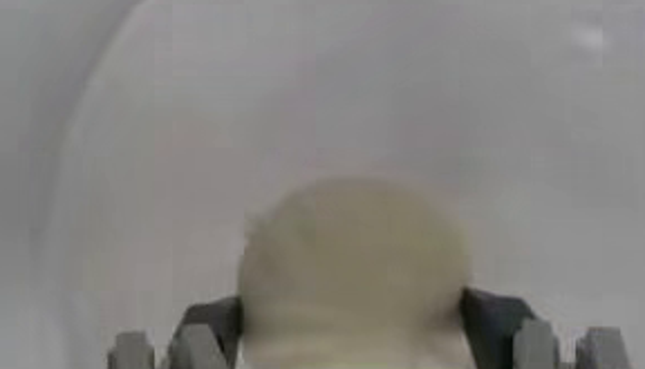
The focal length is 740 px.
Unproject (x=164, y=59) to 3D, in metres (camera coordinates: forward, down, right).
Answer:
(0.281, -0.048, -0.061)

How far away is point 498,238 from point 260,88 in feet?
0.41

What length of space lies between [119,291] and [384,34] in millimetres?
149

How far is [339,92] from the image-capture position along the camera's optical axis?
308mm

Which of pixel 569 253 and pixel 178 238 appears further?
pixel 569 253

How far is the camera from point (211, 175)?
0.30 meters

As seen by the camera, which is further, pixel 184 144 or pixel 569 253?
pixel 569 253

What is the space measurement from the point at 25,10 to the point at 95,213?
86 millimetres

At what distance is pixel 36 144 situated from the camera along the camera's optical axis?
293 millimetres

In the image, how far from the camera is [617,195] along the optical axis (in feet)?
1.10

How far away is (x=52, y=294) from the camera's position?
282 mm

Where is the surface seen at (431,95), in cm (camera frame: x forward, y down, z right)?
(31.7, -3.9, 4.7)

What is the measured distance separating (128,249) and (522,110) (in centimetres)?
17.8

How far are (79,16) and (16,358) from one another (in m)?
0.14

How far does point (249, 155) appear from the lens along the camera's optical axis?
302mm

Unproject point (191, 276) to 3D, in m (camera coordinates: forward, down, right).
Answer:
(0.298, 0.036, -0.053)

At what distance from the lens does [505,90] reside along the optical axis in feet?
1.06

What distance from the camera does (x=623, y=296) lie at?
0.34 meters

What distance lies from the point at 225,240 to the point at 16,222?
0.271 ft

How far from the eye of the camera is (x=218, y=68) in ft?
0.96
